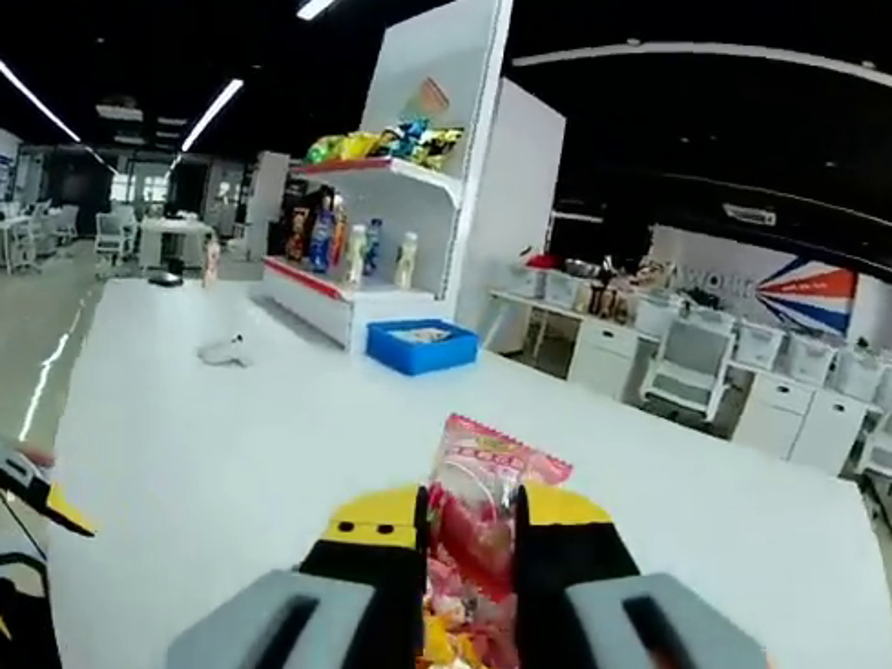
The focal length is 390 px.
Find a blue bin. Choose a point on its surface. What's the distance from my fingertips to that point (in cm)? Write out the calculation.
Where the fingertips would meet: at (494, 457), depth ~ 12.8 cm
Blue bin: at (411, 358), depth ~ 91.9 cm
Forward = object depth - fingertip depth = 91.9 - 12.8 = 79.1 cm
Right of the fingertips ~ -13.5 cm
Down from the fingertips ~ 8.4 cm
Straight-line distance = sqrt(forward**2 + right**2 + down**2) = sqrt(79.1**2 + (-13.5)**2 + 8.4**2) = 80.7 cm
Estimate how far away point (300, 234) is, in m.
1.366
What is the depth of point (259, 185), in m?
6.931
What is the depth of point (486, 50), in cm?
111.6
